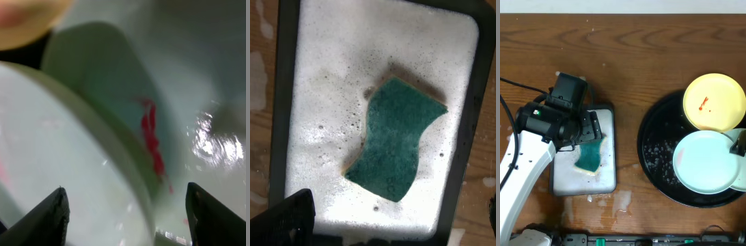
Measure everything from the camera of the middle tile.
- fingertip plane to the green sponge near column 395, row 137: 12 cm
